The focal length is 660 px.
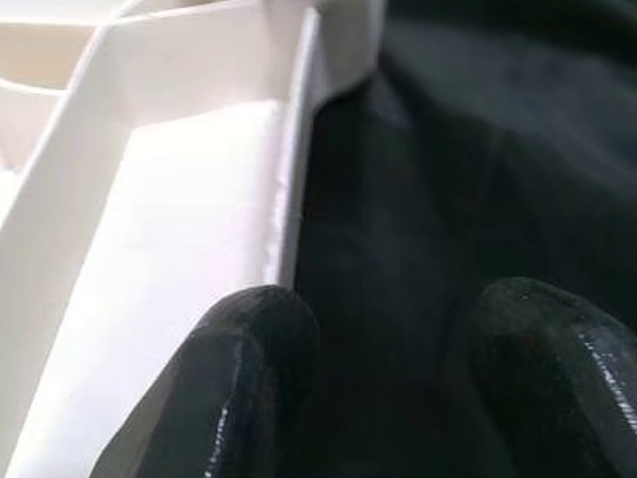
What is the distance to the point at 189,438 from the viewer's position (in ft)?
0.20

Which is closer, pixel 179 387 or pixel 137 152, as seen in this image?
pixel 179 387

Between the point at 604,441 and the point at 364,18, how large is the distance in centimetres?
19.8

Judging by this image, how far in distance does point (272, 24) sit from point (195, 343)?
0.17m

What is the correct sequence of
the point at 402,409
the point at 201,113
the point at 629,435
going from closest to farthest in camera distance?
the point at 629,435
the point at 402,409
the point at 201,113

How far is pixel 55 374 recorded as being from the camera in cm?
15.9

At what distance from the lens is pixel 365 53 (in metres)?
0.25

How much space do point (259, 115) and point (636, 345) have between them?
172 mm

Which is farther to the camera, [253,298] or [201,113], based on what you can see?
[201,113]

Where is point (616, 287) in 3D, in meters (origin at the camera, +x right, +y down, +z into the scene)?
(0.090, 0.015, 0.194)

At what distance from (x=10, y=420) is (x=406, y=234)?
0.12m

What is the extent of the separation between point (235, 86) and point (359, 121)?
4.7 centimetres

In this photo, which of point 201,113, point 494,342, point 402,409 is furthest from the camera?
point 201,113

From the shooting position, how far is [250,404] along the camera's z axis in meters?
0.07

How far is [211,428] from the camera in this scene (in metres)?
0.06

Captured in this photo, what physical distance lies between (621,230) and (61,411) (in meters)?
0.17

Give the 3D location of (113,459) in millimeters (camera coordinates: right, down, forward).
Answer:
(-20, 21, 63)

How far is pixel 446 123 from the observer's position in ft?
0.79

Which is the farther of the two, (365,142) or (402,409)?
(365,142)

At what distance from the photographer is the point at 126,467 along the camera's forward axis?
61 millimetres

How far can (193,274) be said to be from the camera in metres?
0.18

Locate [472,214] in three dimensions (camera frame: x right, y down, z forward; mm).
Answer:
(49, -7, 207)

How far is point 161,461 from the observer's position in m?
0.06
